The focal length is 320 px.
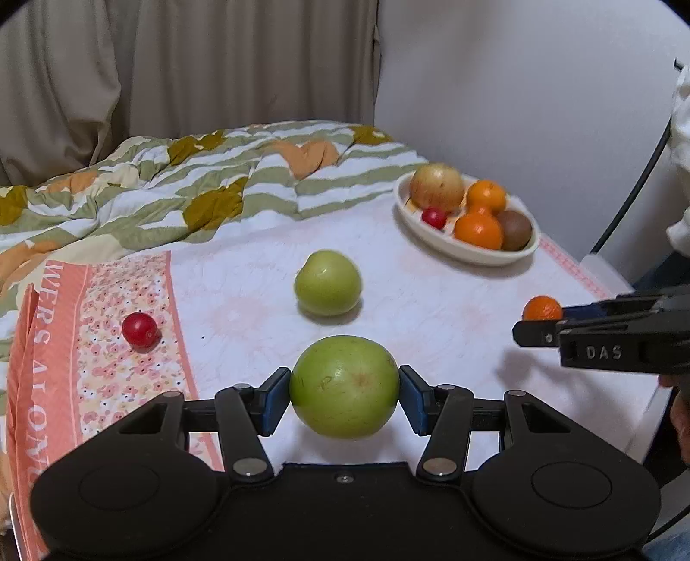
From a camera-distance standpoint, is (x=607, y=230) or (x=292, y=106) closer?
(x=607, y=230)

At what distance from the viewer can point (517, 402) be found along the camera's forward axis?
9.0 cm

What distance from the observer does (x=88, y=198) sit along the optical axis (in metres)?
0.631

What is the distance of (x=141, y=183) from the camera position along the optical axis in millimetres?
773

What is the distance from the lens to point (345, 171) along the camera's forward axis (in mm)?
879

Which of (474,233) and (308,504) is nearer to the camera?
(308,504)

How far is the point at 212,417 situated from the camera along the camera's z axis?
97 millimetres

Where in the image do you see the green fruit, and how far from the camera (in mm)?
(344, 386), 121 mm

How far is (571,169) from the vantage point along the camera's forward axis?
0.683 metres

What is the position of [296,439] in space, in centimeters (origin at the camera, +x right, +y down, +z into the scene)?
(-3.3, 9.2, 20.0)

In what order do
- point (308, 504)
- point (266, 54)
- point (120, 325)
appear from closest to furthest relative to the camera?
point (308, 504) < point (120, 325) < point (266, 54)

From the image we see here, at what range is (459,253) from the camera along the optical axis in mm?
326

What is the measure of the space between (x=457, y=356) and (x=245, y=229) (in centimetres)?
47.5

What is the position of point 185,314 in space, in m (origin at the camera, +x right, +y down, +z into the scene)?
(-0.142, 0.011, 0.261)

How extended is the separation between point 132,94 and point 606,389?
1.507 m

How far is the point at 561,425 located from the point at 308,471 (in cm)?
7.1

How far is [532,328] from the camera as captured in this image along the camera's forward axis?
188 mm

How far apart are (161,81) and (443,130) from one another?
110.8cm
